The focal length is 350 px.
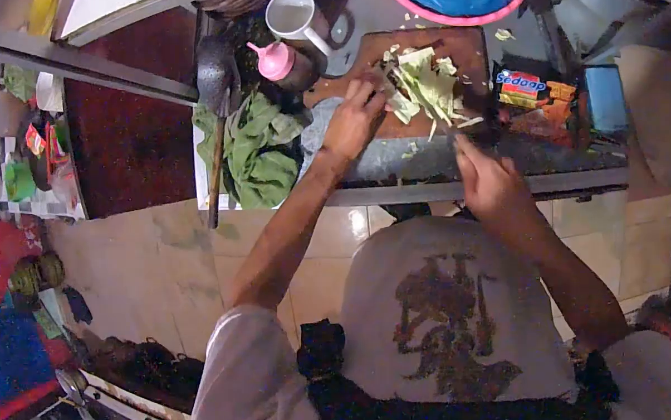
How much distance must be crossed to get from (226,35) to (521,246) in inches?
22.89

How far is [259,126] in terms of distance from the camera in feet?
1.707

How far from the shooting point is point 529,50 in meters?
0.459

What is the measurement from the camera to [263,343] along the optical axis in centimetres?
33.0

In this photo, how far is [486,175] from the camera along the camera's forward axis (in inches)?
14.17

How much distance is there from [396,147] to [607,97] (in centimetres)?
38.7

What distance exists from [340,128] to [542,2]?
0.424 metres

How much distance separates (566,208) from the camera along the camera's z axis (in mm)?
1168

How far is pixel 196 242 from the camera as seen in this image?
1.688 m

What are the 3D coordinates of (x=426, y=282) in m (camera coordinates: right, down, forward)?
(0.107, 0.089, 0.398)

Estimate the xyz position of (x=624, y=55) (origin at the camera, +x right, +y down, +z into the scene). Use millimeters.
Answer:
(509, -257, 401)

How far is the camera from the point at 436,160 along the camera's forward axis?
1.745 feet

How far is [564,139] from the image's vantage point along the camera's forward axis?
17.27 inches

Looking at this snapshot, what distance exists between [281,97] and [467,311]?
415 millimetres

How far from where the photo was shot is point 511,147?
47.3 cm

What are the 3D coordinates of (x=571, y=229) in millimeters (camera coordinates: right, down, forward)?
(958, 118, 1177)
